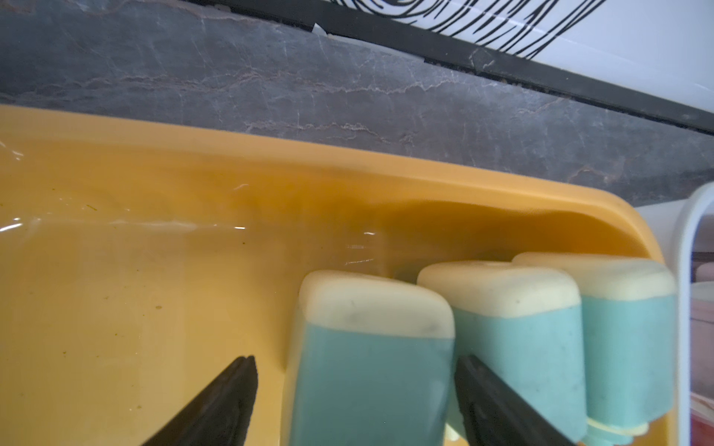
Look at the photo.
Q1. Does the camera see point 127,351 at a greater distance than point 645,151? Write 1 for yes and 0 for no.
A1. 0

Q2. Point 127,351 is how far from point 613,181?
A2. 14.7 inches

Q3. Measure the straight-line distance from point 645,151 to point 603,174.
A3. 2.4 inches

Q4. From point 57,92, how far is point 128,96?
A4. 1.2 inches

Q5. Find the distance between point 602,222 and the camera.
A5. 4.9 inches

Q6. hey which is further back, point 613,181 or point 57,92
A6. Point 613,181

Q7. Find the depth of point 128,96.
A7. 5.3 inches

